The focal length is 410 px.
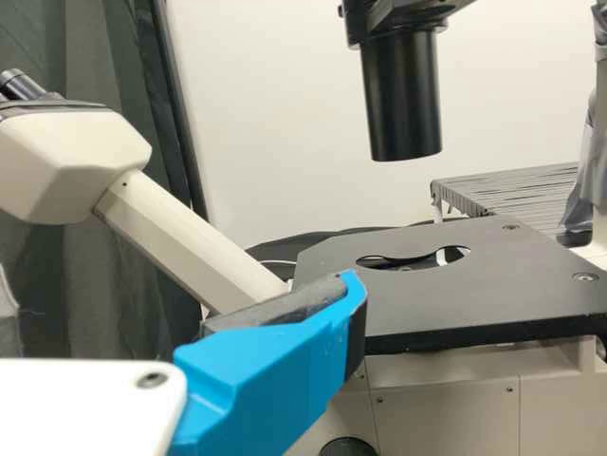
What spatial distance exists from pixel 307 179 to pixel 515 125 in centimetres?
51.6

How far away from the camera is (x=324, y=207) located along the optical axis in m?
1.117

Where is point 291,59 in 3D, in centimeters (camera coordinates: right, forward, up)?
(-3.0, 104.3, 42.4)

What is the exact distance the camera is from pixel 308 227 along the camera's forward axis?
114.1 centimetres

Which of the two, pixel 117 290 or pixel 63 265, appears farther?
pixel 117 290

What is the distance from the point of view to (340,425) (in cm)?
28.7

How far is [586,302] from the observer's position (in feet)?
0.716

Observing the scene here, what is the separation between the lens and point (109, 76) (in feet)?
3.517

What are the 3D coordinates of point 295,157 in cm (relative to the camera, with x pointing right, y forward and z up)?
(-2.2, 109.7, 18.9)

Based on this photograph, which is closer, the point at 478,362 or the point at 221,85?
the point at 478,362

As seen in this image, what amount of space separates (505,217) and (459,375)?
16.5 cm

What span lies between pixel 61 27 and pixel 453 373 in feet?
3.604

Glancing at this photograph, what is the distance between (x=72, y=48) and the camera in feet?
3.173

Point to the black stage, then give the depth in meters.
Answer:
(455, 284), 0.265 meters

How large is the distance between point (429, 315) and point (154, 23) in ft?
3.610

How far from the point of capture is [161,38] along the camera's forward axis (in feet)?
3.485

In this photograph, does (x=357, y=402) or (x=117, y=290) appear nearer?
(x=357, y=402)

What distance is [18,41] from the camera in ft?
2.818
